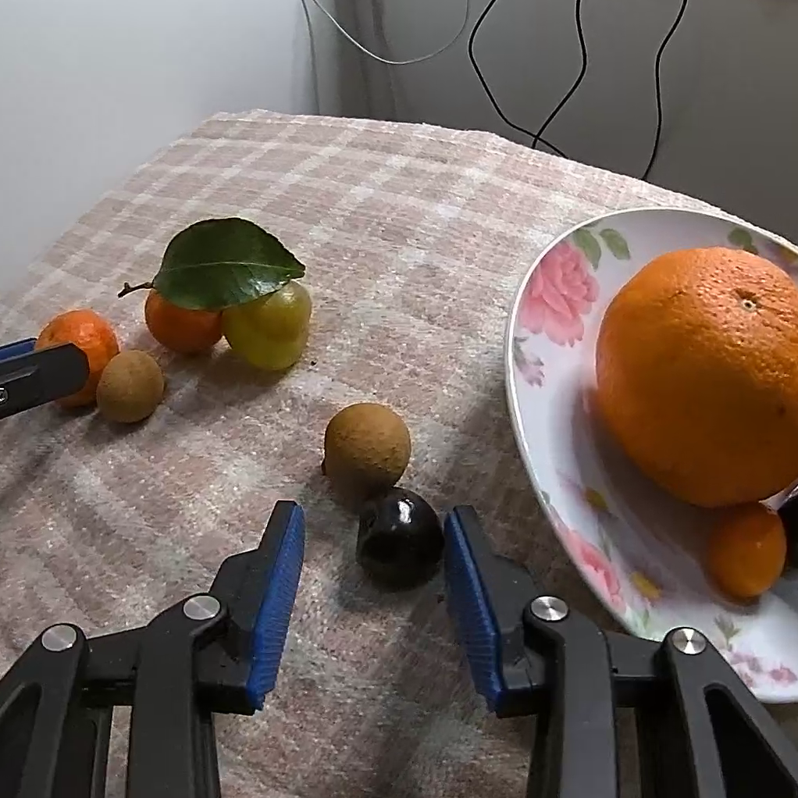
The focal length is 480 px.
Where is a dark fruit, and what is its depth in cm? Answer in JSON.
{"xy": [397, 531], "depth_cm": 11.7}
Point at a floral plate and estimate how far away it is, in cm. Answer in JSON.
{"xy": [653, 573], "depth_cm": 9.5}
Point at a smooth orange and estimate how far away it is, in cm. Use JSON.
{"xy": [714, 379], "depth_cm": 8.5}
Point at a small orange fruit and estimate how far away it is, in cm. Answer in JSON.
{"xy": [81, 326], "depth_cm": 16.5}
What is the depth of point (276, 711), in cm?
10.4
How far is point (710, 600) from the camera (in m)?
0.091
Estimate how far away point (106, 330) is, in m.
0.174
